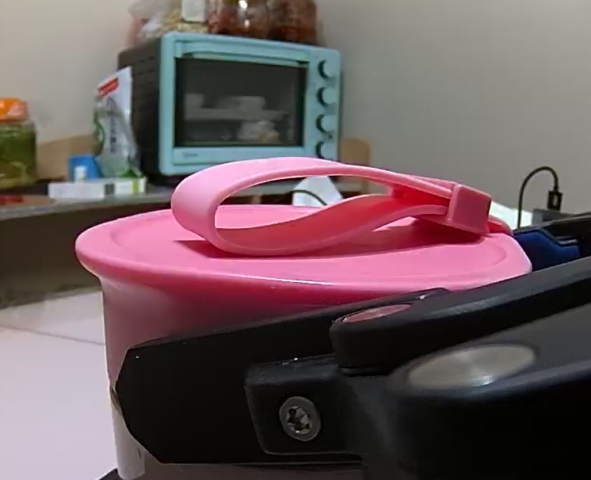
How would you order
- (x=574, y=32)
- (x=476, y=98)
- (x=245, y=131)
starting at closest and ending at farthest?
(x=574, y=32)
(x=476, y=98)
(x=245, y=131)

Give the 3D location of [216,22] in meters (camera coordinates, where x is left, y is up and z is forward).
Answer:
(0.164, 0.466, 1.199)

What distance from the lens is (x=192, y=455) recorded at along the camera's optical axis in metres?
0.080

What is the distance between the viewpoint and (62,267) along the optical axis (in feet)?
3.980

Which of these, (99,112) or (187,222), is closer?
(187,222)

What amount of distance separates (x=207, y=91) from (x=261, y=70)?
0.452 ft

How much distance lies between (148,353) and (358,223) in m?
0.052

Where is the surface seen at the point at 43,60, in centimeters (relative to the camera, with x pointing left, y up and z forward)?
(53.7, 40.4, 116.5)

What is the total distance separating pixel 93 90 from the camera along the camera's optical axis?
4.092 feet

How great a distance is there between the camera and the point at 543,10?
3.119 ft

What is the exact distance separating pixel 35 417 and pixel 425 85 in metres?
1.046

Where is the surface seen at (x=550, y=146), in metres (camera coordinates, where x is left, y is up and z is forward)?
(-0.446, 0.177, 0.975)

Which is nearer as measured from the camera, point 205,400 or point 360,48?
point 205,400

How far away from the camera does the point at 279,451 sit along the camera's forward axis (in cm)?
7.0

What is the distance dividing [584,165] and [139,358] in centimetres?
100.3

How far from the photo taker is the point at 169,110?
3.648 ft

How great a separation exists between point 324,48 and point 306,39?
5.2cm

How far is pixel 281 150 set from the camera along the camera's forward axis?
128.9 centimetres

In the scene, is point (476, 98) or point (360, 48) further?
point (360, 48)

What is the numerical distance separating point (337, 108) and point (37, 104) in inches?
26.36

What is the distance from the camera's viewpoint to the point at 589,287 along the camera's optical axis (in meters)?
0.052

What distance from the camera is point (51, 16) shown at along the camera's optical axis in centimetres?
116.6

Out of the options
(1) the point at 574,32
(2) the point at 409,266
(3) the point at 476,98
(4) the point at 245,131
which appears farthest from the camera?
(4) the point at 245,131
